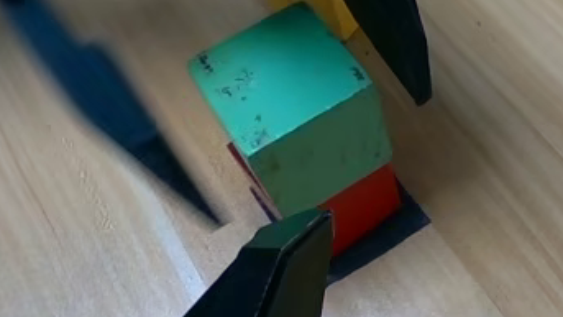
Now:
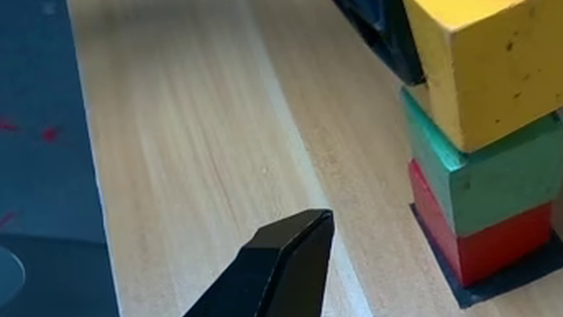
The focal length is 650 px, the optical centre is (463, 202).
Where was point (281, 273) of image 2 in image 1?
on the gripper
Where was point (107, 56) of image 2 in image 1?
out of view
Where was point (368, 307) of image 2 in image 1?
hidden
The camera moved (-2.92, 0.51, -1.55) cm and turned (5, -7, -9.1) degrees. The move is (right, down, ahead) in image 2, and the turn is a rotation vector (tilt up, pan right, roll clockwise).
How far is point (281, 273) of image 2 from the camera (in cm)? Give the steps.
Match in image 1: it moves with the camera, so can't triangulate
Depth by eye ≈ 9.9 cm
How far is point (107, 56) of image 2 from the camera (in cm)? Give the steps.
Match in image 1: out of view, so can't triangulate
Depth by eye ≈ 34.3 cm
